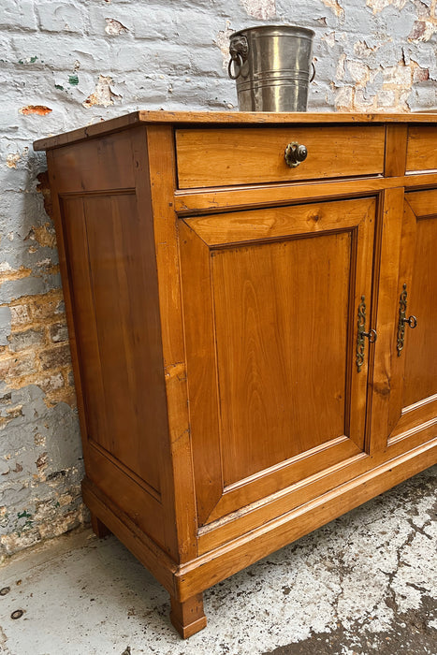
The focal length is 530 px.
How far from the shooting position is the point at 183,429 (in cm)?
127

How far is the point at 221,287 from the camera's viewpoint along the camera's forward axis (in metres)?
1.28

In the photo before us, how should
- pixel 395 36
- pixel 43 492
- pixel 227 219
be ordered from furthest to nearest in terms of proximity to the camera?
pixel 395 36
pixel 43 492
pixel 227 219

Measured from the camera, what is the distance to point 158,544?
142cm

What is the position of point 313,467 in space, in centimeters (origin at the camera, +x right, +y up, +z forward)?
(28, -42, 158)

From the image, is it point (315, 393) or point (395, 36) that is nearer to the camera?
point (315, 393)

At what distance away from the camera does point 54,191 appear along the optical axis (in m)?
1.58

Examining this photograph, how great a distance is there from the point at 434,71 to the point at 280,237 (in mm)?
1854

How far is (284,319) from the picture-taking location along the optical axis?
1.42 meters

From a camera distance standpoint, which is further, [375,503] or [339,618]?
[375,503]

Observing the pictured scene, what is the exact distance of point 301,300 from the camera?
4.72ft

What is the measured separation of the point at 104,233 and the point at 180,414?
51 cm

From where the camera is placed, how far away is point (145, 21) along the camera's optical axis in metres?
1.73

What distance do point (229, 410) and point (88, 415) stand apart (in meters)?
0.60

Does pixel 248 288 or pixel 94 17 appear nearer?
pixel 248 288

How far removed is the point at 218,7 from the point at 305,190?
989mm

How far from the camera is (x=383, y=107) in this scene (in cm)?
247

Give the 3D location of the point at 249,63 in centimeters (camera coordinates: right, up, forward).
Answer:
(9, 77, 153)

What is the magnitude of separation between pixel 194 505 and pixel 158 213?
721 millimetres

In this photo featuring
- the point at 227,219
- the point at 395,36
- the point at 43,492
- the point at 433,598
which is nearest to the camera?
the point at 227,219

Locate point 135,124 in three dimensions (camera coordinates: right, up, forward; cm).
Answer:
(-17, 41, 107)

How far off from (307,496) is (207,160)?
1002mm

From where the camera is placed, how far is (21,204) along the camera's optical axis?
1595mm
